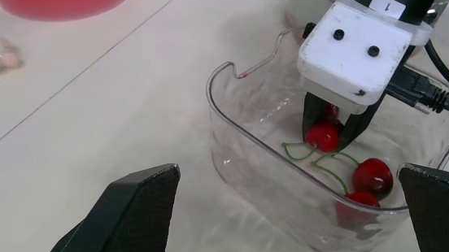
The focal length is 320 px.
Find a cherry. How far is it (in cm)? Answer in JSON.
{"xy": [372, 176], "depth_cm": 22.8}
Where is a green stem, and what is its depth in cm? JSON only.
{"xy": [314, 162], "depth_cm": 26.6}
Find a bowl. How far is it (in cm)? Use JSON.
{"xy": [256, 105], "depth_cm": 29.6}
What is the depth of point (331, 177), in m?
0.26
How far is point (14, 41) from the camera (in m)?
0.35
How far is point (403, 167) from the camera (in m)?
0.10
